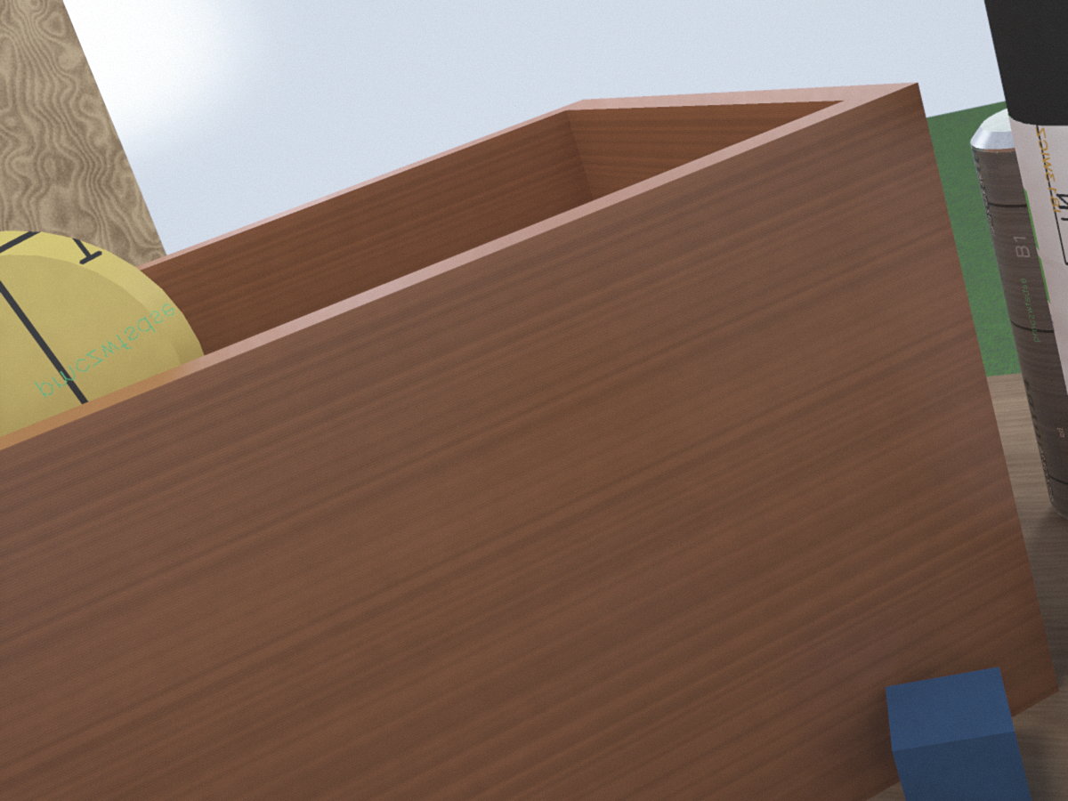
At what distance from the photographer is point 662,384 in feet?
1.067

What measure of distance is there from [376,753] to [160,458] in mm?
83

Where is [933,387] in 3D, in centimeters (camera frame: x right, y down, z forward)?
(9.9, -0.3, 35.3)

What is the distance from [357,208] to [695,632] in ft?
0.693

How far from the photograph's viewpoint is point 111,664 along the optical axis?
290 mm

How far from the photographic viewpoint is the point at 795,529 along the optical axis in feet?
1.133

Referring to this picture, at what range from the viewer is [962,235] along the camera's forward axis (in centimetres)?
331.3

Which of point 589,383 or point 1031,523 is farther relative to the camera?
point 1031,523

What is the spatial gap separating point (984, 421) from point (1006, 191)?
0.321ft

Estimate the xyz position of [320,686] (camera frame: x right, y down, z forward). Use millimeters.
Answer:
(-46, 62, 308)

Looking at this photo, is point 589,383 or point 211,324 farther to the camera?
point 211,324

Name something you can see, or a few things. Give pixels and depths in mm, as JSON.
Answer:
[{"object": "block", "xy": [956, 739], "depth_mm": 333}]

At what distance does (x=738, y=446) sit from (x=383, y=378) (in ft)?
0.291

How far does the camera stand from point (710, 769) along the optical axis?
349 millimetres

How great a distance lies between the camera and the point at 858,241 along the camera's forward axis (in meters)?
0.338

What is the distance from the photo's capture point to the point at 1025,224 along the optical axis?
16.74 inches

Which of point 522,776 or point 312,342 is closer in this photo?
point 312,342

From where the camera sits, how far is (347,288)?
1.596 feet
